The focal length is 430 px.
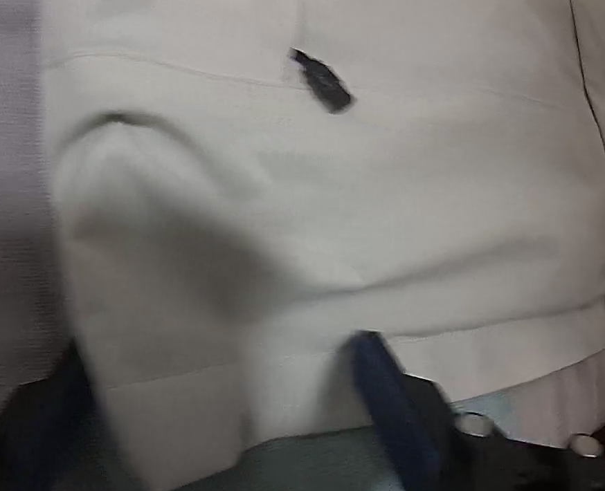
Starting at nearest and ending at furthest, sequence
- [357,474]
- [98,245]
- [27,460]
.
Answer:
[27,460] < [98,245] < [357,474]

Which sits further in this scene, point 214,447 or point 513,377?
point 513,377

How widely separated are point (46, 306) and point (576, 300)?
196 mm

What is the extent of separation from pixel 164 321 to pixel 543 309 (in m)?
0.139

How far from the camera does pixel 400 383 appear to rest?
9.6 cm

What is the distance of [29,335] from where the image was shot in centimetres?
9.4

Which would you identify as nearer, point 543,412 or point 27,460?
point 27,460

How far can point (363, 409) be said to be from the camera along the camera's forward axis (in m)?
0.123

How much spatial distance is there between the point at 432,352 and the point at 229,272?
0.231 feet

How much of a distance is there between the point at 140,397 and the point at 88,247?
0.129 feet

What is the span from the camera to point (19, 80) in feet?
0.309

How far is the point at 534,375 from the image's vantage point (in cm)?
14.3

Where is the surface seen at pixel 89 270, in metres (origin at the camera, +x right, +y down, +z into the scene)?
(-0.050, 0.006, 0.092)

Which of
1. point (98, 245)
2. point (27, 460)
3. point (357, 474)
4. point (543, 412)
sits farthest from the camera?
point (543, 412)

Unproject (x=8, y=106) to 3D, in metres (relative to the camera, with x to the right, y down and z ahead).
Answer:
(-0.079, -0.039, 0.092)

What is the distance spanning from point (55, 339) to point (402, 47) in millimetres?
138

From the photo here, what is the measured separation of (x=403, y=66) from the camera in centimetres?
12.9

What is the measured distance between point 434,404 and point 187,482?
67 millimetres

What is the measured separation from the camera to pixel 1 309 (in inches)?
3.58

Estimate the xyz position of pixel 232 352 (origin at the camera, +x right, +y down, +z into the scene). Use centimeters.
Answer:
(-1.8, 2.8, 10.9)

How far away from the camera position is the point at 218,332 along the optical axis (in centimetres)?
10.8

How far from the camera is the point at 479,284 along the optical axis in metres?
0.137

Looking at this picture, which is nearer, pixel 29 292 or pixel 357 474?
pixel 29 292
